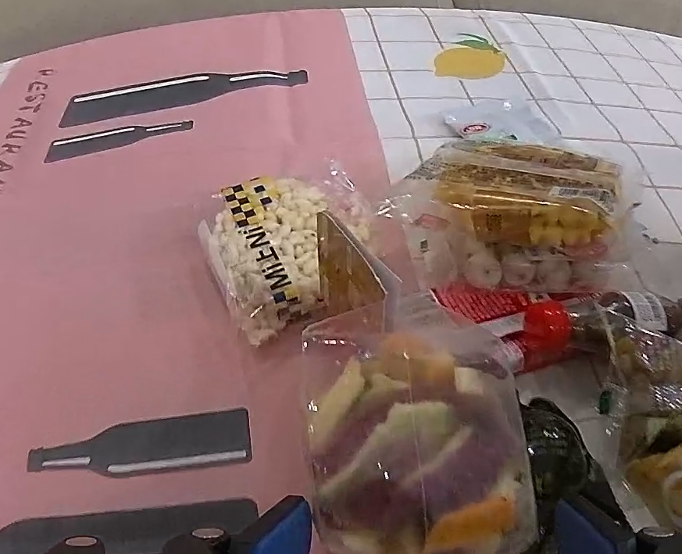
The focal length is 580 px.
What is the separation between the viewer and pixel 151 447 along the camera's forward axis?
0.213 m

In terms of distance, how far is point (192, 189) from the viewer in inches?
12.08

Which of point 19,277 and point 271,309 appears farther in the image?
point 19,277

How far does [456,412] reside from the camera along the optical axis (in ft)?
0.515

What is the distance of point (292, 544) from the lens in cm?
11.3

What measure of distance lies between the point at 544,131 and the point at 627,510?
0.747 feet

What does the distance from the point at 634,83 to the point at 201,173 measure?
33.8cm

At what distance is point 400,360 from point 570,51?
0.385 metres

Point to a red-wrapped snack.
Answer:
[508,316]

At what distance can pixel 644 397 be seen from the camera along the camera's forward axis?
0.619 ft

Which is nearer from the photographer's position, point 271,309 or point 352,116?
point 271,309

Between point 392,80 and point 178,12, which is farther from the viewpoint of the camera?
point 178,12

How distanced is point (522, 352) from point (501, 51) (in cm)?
29.0

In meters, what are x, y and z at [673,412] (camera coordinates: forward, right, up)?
(0.184, 0.122, -0.047)

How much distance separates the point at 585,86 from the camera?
397 mm

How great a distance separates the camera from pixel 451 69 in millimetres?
396

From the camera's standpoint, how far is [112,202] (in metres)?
0.302

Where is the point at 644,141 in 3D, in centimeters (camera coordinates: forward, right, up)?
(35.3, 20.1, 10.0)

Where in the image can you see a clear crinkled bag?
(657, 355)
